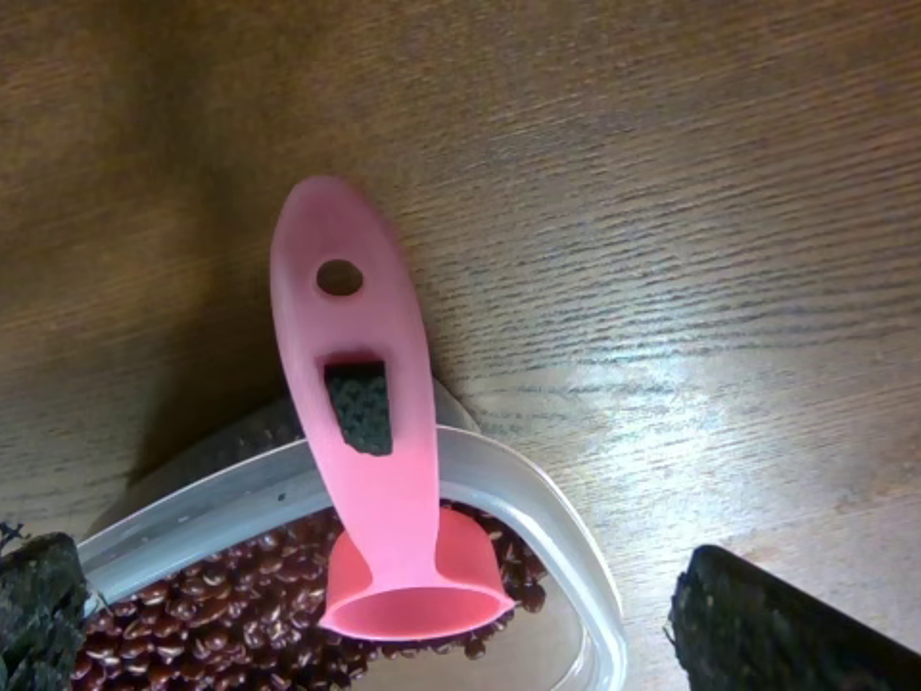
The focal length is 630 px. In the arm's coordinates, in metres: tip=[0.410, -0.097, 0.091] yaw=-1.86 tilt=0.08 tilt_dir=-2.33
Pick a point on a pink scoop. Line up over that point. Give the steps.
Pink scoop: pixel (438, 567)
Going straight down, the gripper lands at: (381, 501)
Offset right in the image ≈ 0.013 m
Offset up in the image ≈ -0.030 m
Image right, in the arm's axes = (cos(yaw), sin(yaw)) = (cos(-1.86), sin(-1.86)) = (-0.285, -0.958)
Image up, in the arm's axes = (-sin(yaw), cos(yaw)) = (0.958, -0.285)
Move = offset right × image right + offset up × image up = 0.013 × (-0.285, -0.958) + (-0.030) × (0.958, -0.285) = (-0.032, -0.004) m
New position = tip + move = (0.410, -0.097) + (-0.032, -0.004) = (0.378, -0.101) m
Length of the move = √((-0.032)² + (-0.004)²) = 0.032 m
Lined up before moving (within 0.02 m)? 0.032 ≥ 0.02, so no
